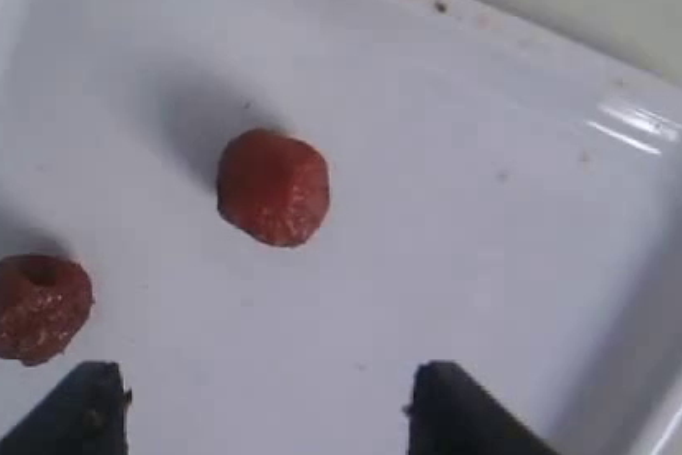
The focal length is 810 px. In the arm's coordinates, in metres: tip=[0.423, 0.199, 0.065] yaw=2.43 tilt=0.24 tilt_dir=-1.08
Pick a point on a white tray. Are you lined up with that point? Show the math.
White tray: at (551, 223)
Going straight down, the gripper lands at: (337, 254)
Error right in the picture ≈ 0.047 m
Error up in the picture ≈ 0.011 m
Picture right, in the arm's axes = (cos(yaw), sin(yaw)) = (cos(2.43), sin(2.43)) = (-0.757, 0.653)
Picture up, in the arm's axes = (-sin(yaw), cos(yaw)) = (-0.653, -0.757)
Move = error right × picture right + error up × picture up = 0.047 × (-0.757, 0.653) + 0.011 × (-0.653, -0.757) = (-0.043, 0.022) m
New position = tip + move = (0.423, 0.199) + (-0.043, 0.022) = (0.380, 0.221) m
Length of the move = √((-0.043)² + 0.022²) = 0.048 m
Lined up (within 0.02 m)? 0.048 ≥ 0.02, so no
